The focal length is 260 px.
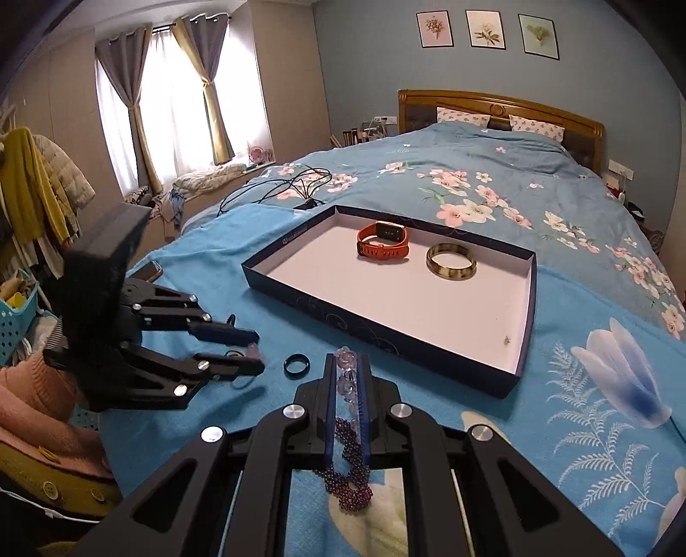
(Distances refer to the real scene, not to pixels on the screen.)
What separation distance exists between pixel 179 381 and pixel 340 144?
3056 mm

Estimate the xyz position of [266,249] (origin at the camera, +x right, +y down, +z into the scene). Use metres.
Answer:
(-0.096, -0.059, 0.314)

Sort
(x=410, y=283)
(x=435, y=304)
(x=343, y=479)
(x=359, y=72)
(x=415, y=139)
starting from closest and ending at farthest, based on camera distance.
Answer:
(x=343, y=479), (x=435, y=304), (x=410, y=283), (x=415, y=139), (x=359, y=72)

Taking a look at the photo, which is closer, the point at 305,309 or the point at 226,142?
the point at 305,309

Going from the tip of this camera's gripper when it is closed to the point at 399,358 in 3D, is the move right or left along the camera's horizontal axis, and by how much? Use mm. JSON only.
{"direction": "right", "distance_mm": 44}

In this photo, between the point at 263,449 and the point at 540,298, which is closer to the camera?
the point at 263,449

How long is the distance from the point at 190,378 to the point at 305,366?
9.6 cm

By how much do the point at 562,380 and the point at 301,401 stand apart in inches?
8.47

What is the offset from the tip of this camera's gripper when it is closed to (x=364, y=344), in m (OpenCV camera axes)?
(0.016, 0.004, 0.094)

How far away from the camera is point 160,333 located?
25.8cm

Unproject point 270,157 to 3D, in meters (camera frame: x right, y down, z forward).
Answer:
(-0.733, -1.395, 2.293)

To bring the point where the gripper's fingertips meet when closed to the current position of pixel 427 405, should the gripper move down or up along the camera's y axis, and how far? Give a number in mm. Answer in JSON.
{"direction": "down", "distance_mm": 42}

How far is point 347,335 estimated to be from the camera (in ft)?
0.77

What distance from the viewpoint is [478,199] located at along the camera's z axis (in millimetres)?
572

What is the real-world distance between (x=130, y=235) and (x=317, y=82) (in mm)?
3080

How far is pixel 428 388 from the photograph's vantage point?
183mm

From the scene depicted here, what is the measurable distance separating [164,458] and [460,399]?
0.24 metres

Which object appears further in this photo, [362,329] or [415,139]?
[415,139]

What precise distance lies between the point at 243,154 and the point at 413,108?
1729mm

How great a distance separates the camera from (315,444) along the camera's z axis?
0.07 m

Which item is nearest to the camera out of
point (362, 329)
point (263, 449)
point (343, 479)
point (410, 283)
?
point (263, 449)

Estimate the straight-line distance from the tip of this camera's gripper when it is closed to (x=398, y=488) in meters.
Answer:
0.09

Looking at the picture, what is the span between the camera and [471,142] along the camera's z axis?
1302 millimetres

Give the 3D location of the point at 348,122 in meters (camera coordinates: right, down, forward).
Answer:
(0.044, -1.886, 2.406)

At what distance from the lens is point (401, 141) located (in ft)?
4.69

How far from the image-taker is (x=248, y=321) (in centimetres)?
26.2

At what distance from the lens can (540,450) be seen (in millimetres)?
123
